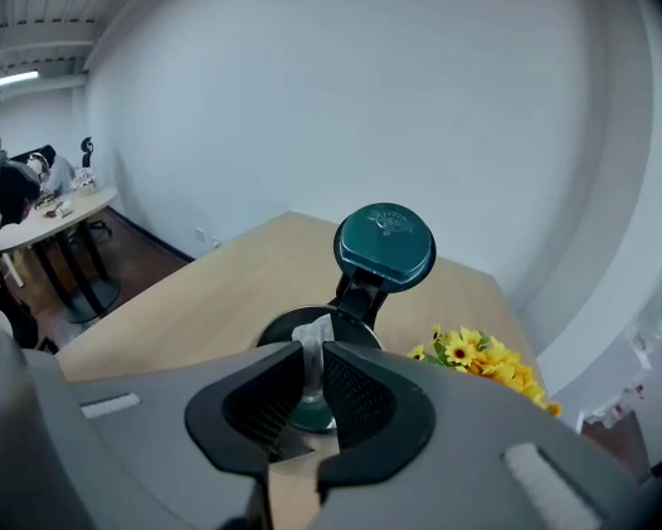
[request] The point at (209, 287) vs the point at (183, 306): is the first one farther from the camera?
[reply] Yes.
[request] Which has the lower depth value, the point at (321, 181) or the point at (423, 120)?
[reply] point at (423, 120)
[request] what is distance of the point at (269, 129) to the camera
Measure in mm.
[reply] 729
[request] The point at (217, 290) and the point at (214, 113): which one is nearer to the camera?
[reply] point at (217, 290)
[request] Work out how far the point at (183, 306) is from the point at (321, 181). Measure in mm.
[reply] 708
